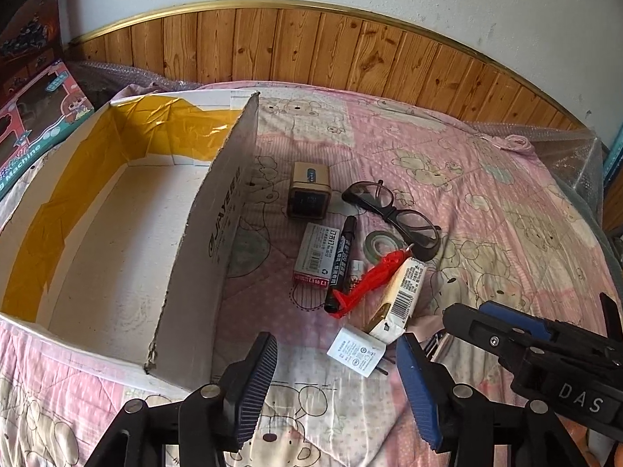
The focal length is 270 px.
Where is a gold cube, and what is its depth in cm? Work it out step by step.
Position in the image: (308, 191)
Edge pixels: (289, 189), (331, 194)
Size in pixels = √((331 - 289)² + (194 - 189)²) = 42 px
Real size ≈ 4.7 cm
Distance = focal length · real size / size in pixels = 270 · 4.7 / 42 = 30.2 cm
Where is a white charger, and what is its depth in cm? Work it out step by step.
Position in the image: (359, 351)
Edge pixels: (335, 337), (378, 362)
Size in pixels = √((378 - 335)² + (362 - 337)²) = 50 px
Real size ≈ 4.2 cm
Distance = focal length · real size / size in pixels = 270 · 4.2 / 50 = 22.7 cm
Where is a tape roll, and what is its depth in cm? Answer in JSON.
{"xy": [381, 244], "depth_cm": 32.0}
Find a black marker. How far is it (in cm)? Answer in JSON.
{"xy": [342, 262], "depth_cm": 28.3}
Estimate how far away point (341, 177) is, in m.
0.381
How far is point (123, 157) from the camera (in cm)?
29.7
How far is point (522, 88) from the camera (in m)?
0.503
